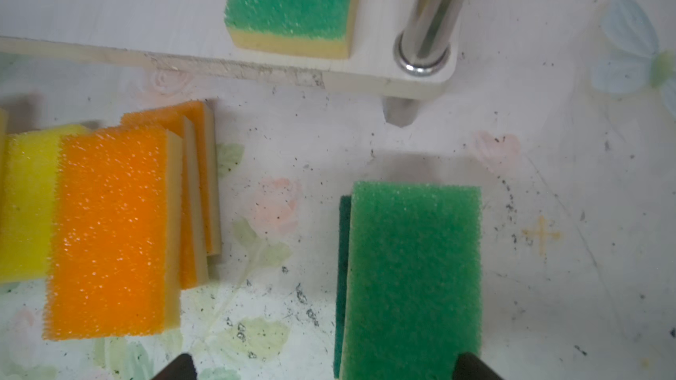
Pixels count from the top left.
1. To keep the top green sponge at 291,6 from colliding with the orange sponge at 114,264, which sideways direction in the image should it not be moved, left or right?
left
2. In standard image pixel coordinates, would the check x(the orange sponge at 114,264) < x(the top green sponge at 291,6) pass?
yes
